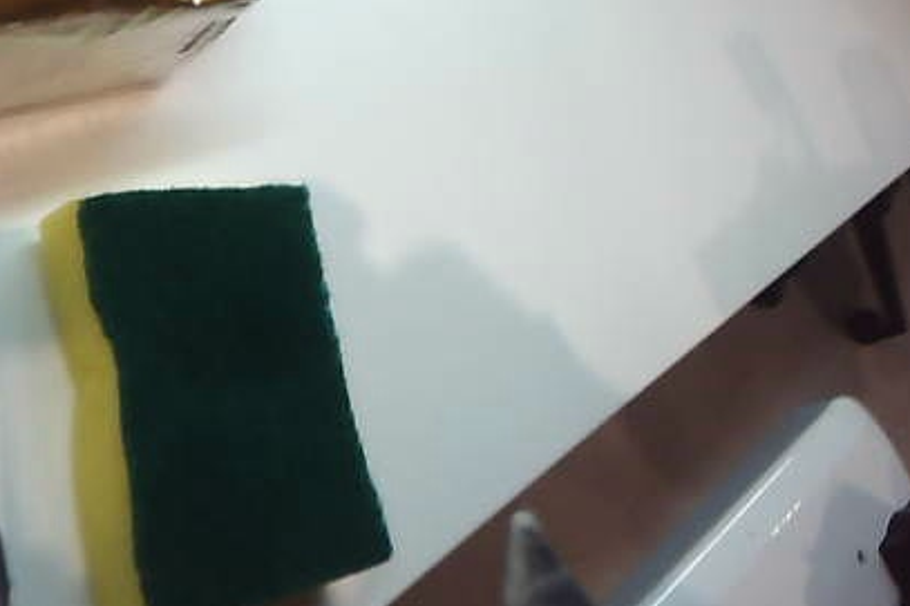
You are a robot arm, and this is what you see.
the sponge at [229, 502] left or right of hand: left
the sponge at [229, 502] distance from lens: 23.7 cm
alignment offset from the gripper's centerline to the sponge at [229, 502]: left 2.1 cm, down 10.5 cm
